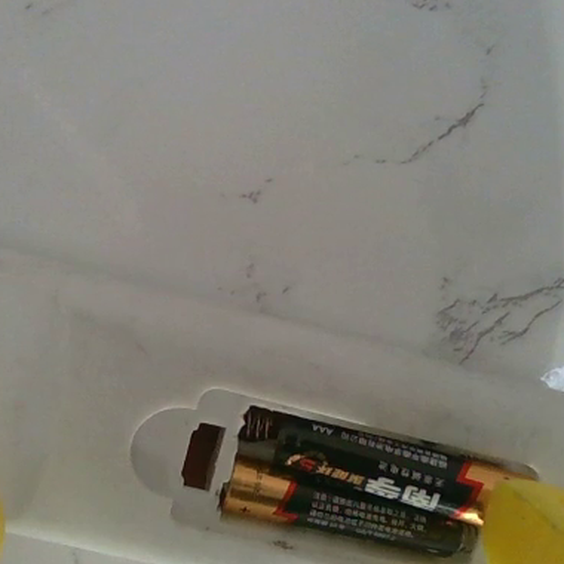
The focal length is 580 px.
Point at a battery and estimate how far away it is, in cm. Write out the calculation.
Location: (258, 493)
Opposite edges: (225, 484), (475, 534)
Size in pixels = √((475 - 225)² + (534 - 484)²) = 255 px
Actual size ≈ 4.5 cm
Depth = focal length · actual size / size in pixels = 580 · 4.5 / 255 = 10.2 cm
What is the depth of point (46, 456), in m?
0.097
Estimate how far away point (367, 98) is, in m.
0.109
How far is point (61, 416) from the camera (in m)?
0.096
